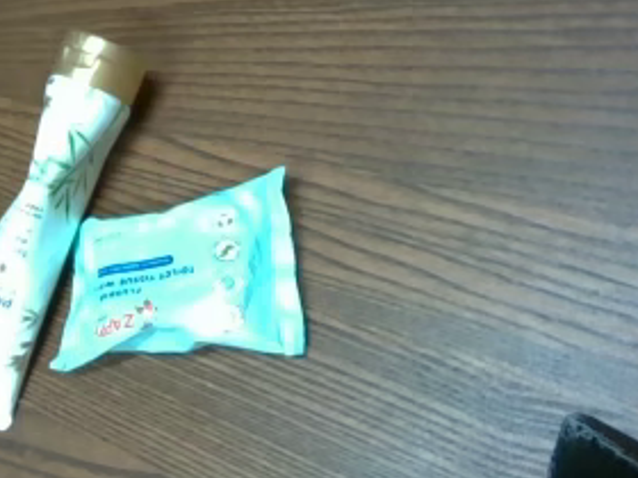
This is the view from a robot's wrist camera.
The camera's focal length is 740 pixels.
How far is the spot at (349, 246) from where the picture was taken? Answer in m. 0.351 m
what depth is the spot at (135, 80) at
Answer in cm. 38.6 cm
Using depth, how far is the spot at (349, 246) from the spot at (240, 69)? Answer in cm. 11.8 cm
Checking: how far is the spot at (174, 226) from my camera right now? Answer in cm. 35.4 cm
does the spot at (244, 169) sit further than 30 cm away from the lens yep
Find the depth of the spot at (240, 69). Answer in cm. 39.3 cm
